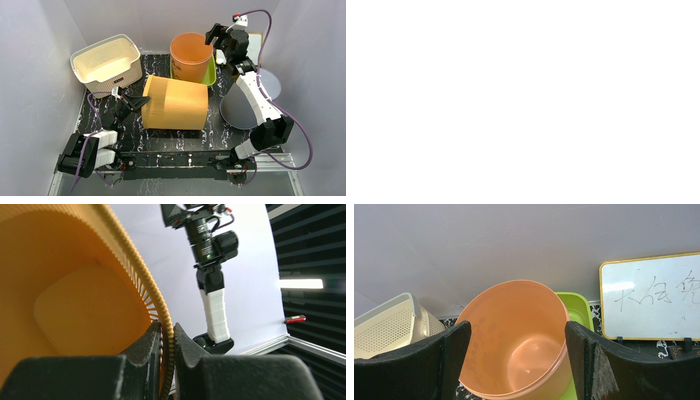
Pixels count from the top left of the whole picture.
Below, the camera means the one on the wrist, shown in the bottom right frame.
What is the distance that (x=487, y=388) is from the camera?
0.37 metres

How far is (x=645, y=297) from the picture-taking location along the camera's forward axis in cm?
45.3

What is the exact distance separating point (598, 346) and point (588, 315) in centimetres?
41.4

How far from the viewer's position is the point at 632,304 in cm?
46.2

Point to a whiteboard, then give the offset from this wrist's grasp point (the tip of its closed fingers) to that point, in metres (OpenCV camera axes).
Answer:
(652, 294), offset (0.328, -0.042, 0.298)

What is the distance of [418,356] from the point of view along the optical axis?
0.07 metres

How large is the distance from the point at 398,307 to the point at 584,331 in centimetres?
70.8

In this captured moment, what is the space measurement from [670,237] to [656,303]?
158mm

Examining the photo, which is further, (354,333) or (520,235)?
(354,333)

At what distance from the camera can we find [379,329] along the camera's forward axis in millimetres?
646

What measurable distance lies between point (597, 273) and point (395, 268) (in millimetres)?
652

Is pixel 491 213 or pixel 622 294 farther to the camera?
pixel 622 294

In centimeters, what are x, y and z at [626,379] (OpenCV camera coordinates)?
(3.6, 2.7, 6.3)

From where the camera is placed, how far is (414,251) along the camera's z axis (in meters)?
0.52

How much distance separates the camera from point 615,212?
37.7cm

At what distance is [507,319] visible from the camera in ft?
1.57

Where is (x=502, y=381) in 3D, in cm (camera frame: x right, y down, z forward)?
(-6.8, 21.1, 48.0)
